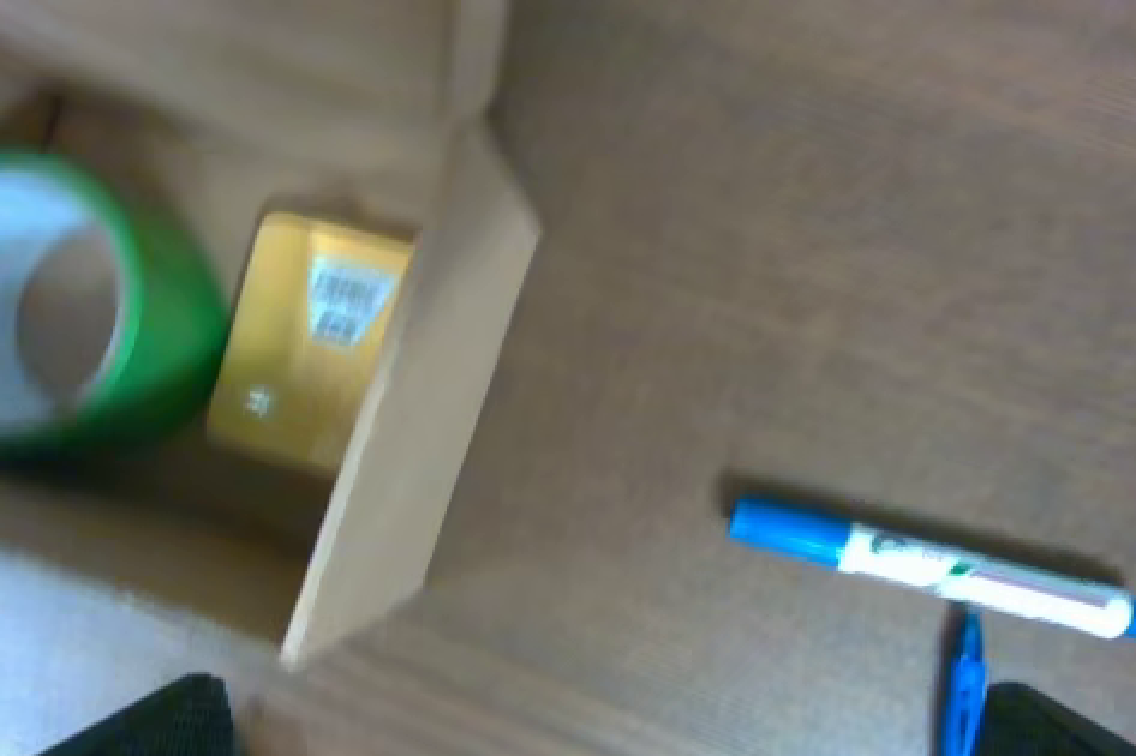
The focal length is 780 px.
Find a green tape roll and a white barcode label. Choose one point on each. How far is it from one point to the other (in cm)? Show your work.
Green tape roll: pixel (46, 322), depth ≈ 28.7 cm
White barcode label: pixel (351, 289), depth ≈ 26.3 cm
Difference across the image ≈ 12.2 cm
Depth difference = 28.7 - 26.3 = 2.4 cm
Total distance = √(difference across the image² + depth difference²) = √(12.2² + 2.4²) = 12.4 cm
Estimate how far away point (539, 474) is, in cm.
27.6
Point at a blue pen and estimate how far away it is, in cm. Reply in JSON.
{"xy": [969, 675], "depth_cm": 25.7}
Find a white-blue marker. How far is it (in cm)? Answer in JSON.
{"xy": [990, 584], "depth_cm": 25.2}
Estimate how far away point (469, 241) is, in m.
0.202
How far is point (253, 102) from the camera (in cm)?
21.8
